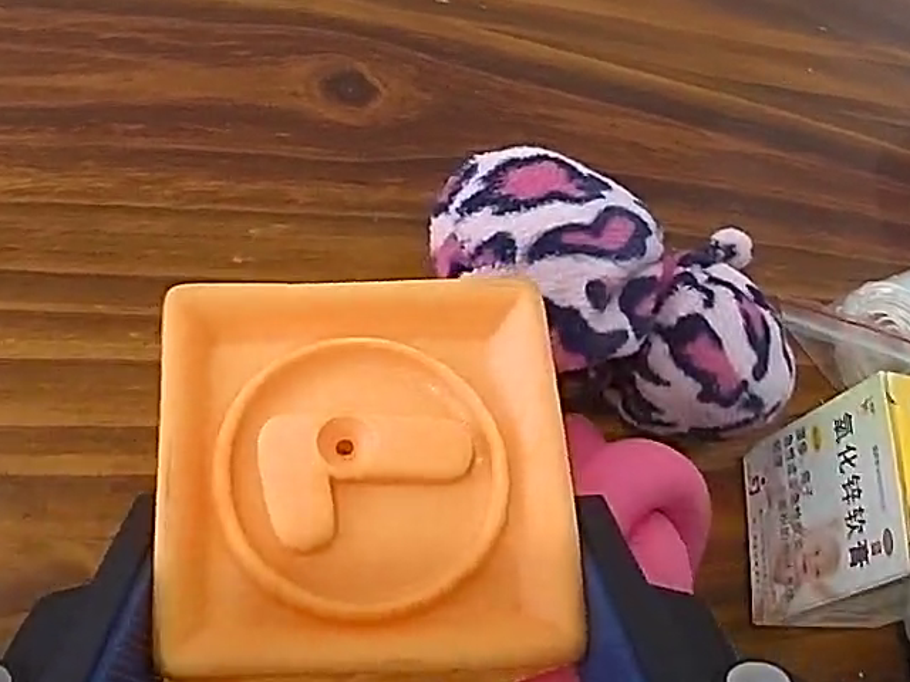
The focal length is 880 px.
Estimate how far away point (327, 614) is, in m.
0.095
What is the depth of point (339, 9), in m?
0.236
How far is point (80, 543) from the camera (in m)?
0.147
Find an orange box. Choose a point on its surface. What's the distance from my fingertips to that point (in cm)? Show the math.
Where the fingertips would meet: at (368, 517), depth ≈ 13.1 cm
Orange box: at (367, 510), depth ≈ 10.2 cm
Forward = object depth − fingertip depth = 10.2 − 13.1 = -2.9 cm
Right of the fingertips ≈ 0.0 cm
Down from the fingertips ≈ -0.8 cm
Straight-line distance = √(forward² + right² + down²) = √((-2.9)² + 0.0² + (-0.8)²) = 3.0 cm
